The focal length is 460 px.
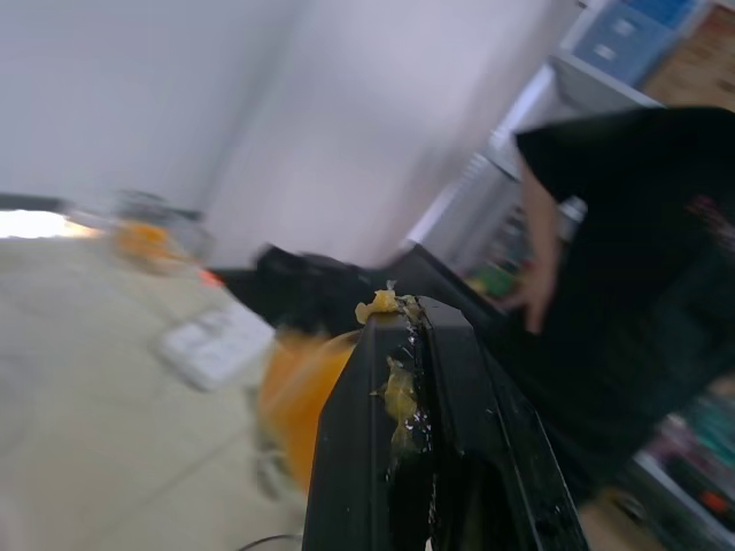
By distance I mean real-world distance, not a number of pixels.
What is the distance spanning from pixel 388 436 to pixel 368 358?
0.014m

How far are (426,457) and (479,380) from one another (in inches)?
0.55

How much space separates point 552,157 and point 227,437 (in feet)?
2.367

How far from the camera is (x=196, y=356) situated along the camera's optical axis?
1.834ft

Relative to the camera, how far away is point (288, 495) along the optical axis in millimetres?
496

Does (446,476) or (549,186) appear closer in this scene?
(446,476)

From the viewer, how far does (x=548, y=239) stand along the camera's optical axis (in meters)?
0.853

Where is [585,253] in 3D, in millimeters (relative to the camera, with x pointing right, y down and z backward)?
(418, -38, -841)

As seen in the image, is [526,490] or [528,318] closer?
[526,490]

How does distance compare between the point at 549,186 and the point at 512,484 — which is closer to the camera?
the point at 512,484

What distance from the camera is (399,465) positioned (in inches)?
2.43

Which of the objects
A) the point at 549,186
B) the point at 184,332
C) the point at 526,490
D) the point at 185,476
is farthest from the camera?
the point at 549,186

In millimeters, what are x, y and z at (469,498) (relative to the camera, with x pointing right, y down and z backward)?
(15, 31, -61)

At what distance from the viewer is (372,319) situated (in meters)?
0.086

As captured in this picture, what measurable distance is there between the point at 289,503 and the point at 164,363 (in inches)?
8.80

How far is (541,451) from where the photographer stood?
6.2 centimetres

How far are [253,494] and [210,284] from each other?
1.273 feet

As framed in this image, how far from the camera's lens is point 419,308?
8.9 cm

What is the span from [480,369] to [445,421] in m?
0.012

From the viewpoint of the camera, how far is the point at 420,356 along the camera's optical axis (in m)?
0.076

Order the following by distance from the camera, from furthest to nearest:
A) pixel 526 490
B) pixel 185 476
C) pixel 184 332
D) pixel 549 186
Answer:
1. pixel 549 186
2. pixel 184 332
3. pixel 185 476
4. pixel 526 490

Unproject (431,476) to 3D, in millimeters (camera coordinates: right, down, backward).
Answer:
(10, 29, -63)

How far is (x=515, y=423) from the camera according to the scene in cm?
6.4
